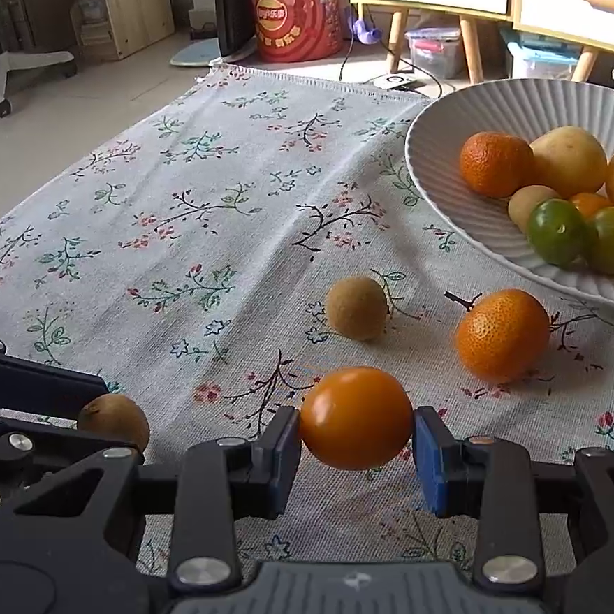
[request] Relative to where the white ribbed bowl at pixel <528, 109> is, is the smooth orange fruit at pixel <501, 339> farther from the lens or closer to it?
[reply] Closer
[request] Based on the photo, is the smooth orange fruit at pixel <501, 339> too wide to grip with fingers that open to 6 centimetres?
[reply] Nope
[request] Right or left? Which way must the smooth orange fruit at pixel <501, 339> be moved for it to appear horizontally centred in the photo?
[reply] Left
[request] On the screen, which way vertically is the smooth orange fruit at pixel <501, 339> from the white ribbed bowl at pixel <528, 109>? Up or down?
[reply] Down
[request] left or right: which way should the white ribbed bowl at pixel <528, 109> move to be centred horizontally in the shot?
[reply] Left
